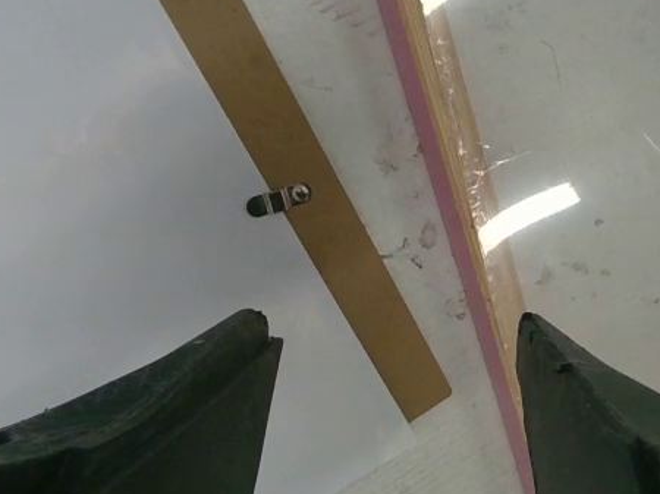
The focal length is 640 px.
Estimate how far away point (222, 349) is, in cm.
11.4
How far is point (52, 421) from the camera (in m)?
0.082
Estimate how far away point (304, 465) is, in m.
0.244
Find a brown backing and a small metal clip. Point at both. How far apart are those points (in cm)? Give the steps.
Brown backing: pixel (341, 266), depth ≈ 23.4 cm
Small metal clip: pixel (276, 201), depth ≈ 22.0 cm
Gap in the image plane ≈ 3.1 cm
Depth gap = 23.4 - 22.0 = 1.4 cm
Straight-line distance = sqrt(gap in the image plane^2 + depth gap^2) = sqrt(3.1^2 + 1.4^2) = 3.4 cm
